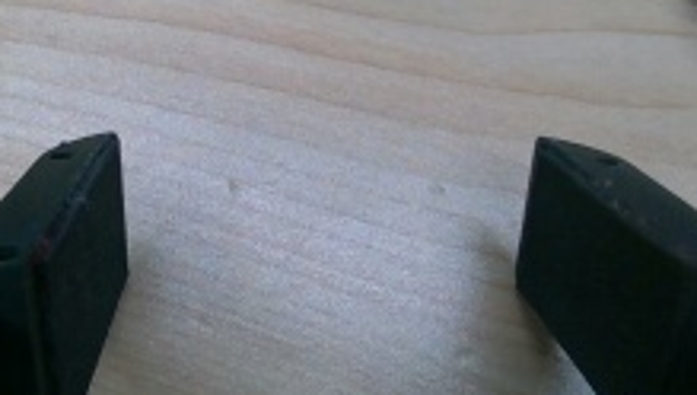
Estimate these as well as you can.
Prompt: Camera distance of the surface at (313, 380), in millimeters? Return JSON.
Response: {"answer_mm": 100}

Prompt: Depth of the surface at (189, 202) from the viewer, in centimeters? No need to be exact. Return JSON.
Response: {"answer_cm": 11}

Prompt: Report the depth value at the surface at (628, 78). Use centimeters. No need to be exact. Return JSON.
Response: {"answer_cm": 13}

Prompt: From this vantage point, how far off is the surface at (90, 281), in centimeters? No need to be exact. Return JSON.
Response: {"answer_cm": 8}

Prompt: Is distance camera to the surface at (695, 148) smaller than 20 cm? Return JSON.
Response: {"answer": true}

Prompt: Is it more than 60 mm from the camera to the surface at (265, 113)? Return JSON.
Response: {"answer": true}

